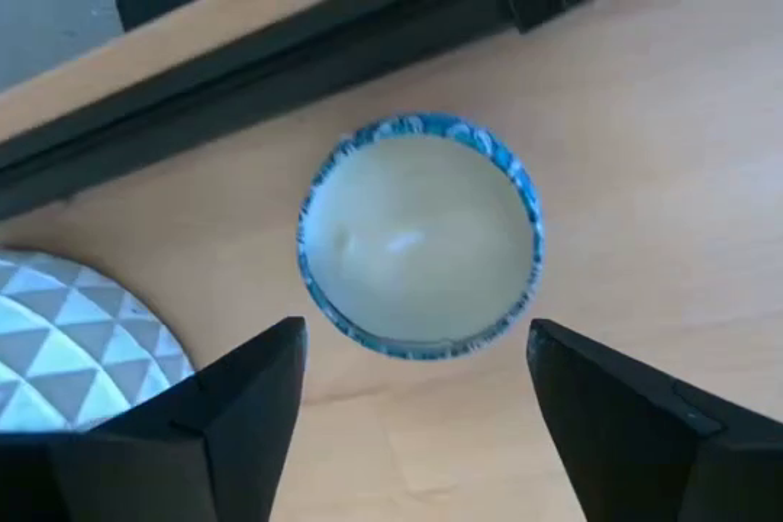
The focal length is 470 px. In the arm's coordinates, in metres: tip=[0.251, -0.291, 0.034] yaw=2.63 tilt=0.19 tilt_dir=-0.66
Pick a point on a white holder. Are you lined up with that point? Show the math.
White holder: pixel (421, 237)
Spot straight below the gripper: (428, 315)
Gap right in the image ≈ -0.003 m
Gap up in the image ≈ 0.020 m
Image right, in the arm's axes = (cos(yaw), sin(yaw)) = (cos(2.63), sin(2.63)) = (-0.872, 0.490)
Image up, in the arm's axes = (-sin(yaw), cos(yaw)) = (-0.490, -0.872)
Move = gap right * image right + gap up * image up = -0.003 * (-0.872, 0.490) + 0.020 * (-0.490, -0.872) = (-0.007, -0.019) m
Target = tip + move = (0.251, -0.291) + (-0.007, -0.019) = (0.244, -0.310) m
Length of the move = sqrt((-0.007)^2 + (-0.019)^2) = 0.02025 m
Lined up (within 0.02 m)? 0.02025 >= 0.02, so no
